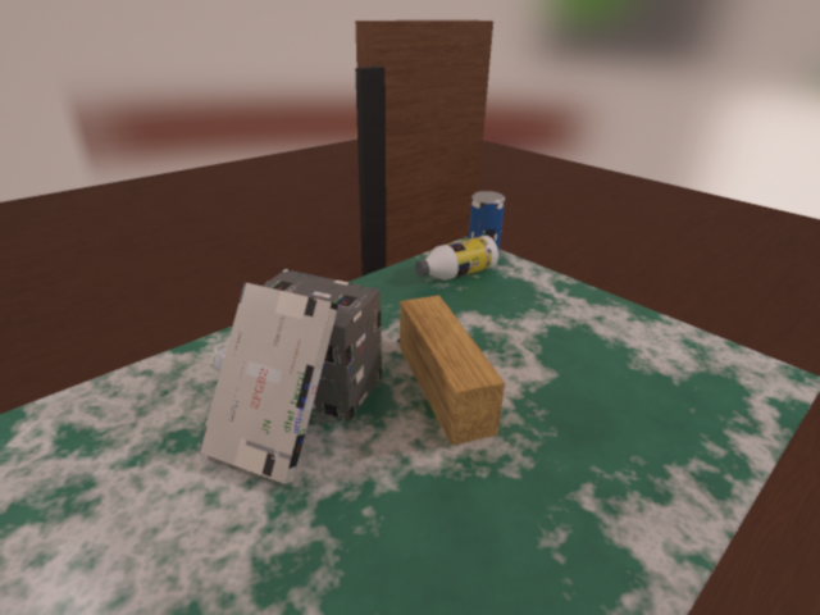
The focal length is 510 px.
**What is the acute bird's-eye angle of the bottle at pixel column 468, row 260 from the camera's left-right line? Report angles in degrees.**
30

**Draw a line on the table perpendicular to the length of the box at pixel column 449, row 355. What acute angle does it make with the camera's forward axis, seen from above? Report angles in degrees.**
72

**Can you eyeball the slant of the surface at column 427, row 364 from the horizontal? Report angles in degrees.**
90

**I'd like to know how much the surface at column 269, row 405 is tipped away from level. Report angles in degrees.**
53

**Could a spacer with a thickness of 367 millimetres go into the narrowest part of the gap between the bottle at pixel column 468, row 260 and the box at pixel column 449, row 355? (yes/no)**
no

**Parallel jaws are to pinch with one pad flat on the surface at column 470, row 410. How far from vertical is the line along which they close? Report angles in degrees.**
90

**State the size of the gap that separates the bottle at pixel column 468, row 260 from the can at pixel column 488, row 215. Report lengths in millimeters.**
14

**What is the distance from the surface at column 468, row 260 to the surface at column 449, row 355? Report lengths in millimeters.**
359

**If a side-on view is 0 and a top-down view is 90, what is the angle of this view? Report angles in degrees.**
31

